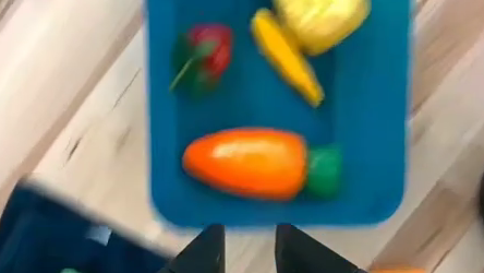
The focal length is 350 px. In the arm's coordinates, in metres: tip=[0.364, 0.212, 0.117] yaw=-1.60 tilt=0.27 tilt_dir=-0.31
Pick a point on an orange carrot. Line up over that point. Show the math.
Orange carrot: pixel (247, 163)
Spot straight below the gripper: (227, 195)
Error right in the picture ≈ 0.010 m
Error up in the picture ≈ 0.020 m
Picture right, in the arm's axes = (cos(yaw), sin(yaw)) = (cos(-1.60), sin(-1.60)) = (-0.029, -1.000)
Picture up, in the arm's axes = (-sin(yaw), cos(yaw)) = (1.000, -0.029)
Move = error right · picture right + error up · picture up = 0.010 · (-0.029, -1.000) + 0.020 · (1.000, -0.029) = (0.020, -0.011) m
Target = tip + move = (0.364, 0.212) + (0.020, -0.011) = (0.384, 0.201) m
Distance to move = √(0.020² + (-0.011)²) = 0.023 m
Already lined up (within 0.02 m)? 0.023 ≥ 0.02, so no
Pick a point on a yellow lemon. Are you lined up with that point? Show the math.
Yellow lemon: pixel (319, 7)
Spot straight below the gripper: (227, 195)
Error right in the picture ≈ 0.046 m
Error up in the picture ≈ 0.100 m
Picture right, in the arm's axes = (cos(yaw), sin(yaw)) = (cos(-1.60), sin(-1.60)) = (-0.029, -1.000)
Picture up, in the arm's axes = (-sin(yaw), cos(yaw)) = (1.000, -0.029)
Move = error right · picture right + error up · picture up = 0.046 · (-0.029, -1.000) + 0.100 · (1.000, -0.029) = (0.099, -0.049) m
Target = tip + move = (0.364, 0.212) + (0.099, -0.049) = (0.463, 0.163) m
Distance to move = √(0.099² + (-0.049)²) = 0.110 m
Lined up (within 0.02 m)? 0.110 ≥ 0.02, so no
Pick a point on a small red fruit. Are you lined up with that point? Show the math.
Small red fruit: pixel (204, 55)
Spot straight below the gripper: (227, 195)
Error right in the picture ≈ -0.013 m
Error up in the picture ≈ 0.079 m
Picture right, in the arm's axes = (cos(yaw), sin(yaw)) = (cos(-1.60), sin(-1.60)) = (-0.029, -1.000)
Picture up, in the arm's axes = (-sin(yaw), cos(yaw)) = (1.000, -0.029)
Move = error right · picture right + error up · picture up = -0.013 · (-0.029, -1.000) + 0.079 · (1.000, -0.029) = (0.079, 0.011) m
Target = tip + move = (0.364, 0.212) + (0.079, 0.011) = (0.443, 0.223) m
Distance to move = √(0.079² + 0.011²) = 0.080 m
Lined up (within 0.02 m)? 0.080 ≥ 0.02, so no
